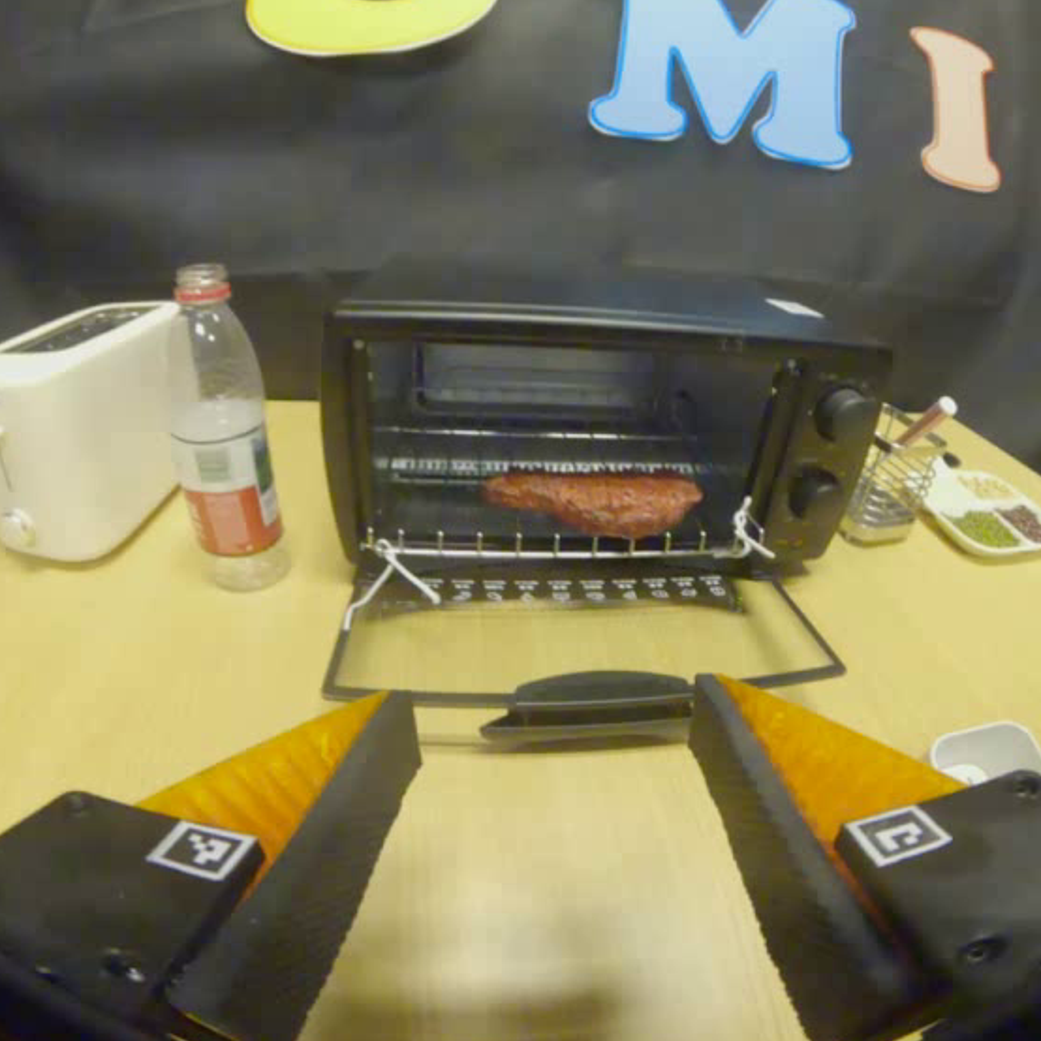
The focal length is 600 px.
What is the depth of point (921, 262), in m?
0.713
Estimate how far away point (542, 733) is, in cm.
26.1
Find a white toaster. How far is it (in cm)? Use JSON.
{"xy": [59, 395], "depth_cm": 31.2}
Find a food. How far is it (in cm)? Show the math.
Position in the image: (611, 504)
Endpoints: (488, 502), (691, 507)
Span in the image = sqrt((691 - 488)^2 + (507 - 502)^2) = 203 px
Physical span ≈ 13.8 cm
Distance = focal length * physical span / span in the image = 600 * 13.8 / 203 = 40.8 cm
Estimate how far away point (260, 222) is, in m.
0.603
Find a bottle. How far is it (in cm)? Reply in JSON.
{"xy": [218, 382], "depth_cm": 32.3}
